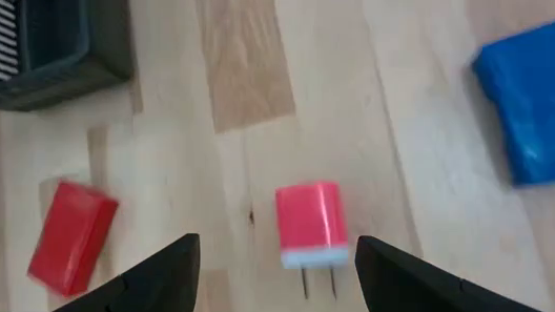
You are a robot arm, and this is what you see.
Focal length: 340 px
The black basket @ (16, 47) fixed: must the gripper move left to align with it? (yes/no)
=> yes
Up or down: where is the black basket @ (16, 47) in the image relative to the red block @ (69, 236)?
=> up
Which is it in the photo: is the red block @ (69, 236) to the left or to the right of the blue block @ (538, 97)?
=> left
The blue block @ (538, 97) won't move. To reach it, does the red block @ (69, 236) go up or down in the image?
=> up
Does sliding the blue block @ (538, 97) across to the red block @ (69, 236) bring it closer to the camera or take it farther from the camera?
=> farther
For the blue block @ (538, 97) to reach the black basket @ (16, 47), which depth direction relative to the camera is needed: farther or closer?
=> farther
